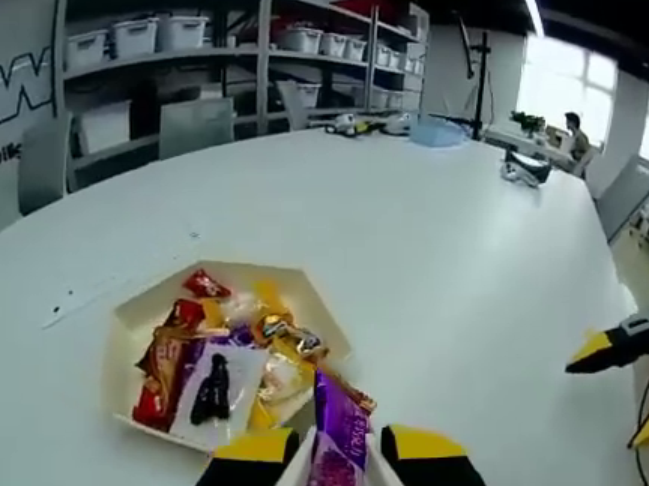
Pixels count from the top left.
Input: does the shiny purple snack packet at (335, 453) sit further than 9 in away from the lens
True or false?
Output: false
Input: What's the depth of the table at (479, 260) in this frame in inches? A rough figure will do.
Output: 16 in
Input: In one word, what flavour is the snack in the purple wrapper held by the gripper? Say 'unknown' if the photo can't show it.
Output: Unknown
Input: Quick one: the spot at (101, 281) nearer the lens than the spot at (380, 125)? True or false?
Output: true
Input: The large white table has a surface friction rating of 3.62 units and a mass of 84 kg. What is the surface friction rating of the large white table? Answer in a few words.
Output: 3.62 units
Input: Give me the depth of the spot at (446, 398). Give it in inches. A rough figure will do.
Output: 9 in
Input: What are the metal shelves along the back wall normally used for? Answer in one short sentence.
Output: They are used for storing things.
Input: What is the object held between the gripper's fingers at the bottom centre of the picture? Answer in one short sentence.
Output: It is a snack in a shiny purple wrapper.
